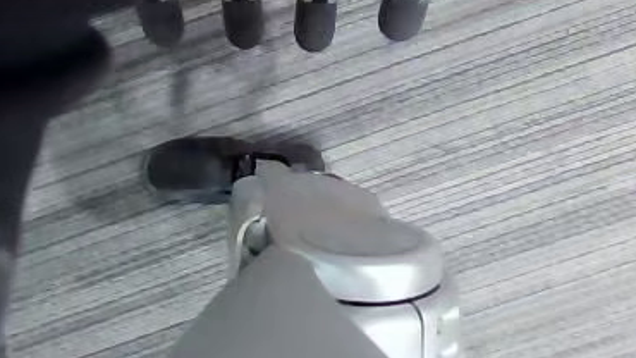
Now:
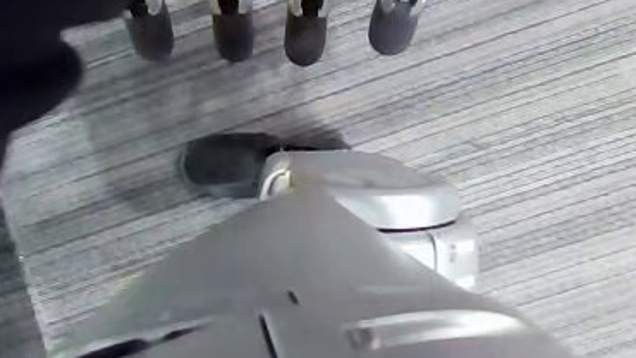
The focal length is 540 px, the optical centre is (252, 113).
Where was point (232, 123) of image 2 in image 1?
[200, 127]
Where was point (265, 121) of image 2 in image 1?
[233, 125]
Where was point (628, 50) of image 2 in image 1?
[598, 52]
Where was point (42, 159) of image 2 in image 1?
out of view
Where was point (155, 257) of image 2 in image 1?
[120, 267]
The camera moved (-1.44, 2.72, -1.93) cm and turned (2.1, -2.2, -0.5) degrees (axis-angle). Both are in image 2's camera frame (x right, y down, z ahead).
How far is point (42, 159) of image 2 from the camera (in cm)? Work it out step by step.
Same point in image 1: out of view, so can't triangulate
Depth ≈ 62.0 cm
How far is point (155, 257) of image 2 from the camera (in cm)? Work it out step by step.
Same point in image 1: (120, 267)
Lens distortion: small
Corrected for the turn = (120, 267) rotated by (-2.1, 2.2, 0.5) degrees = (139, 286)
Shift in y = 286 - 257 = 29 px
Pixels from centre = 286 - 113 = 173 px
Depth = (focal length · move down - pixels from centre · move ahead) / shift = (540 · 2.72 - 173 · (-1.93)) / 29 = (1468.8 - (-333.89)) / 29 = 1802.69 / 29 = 62.2 cm
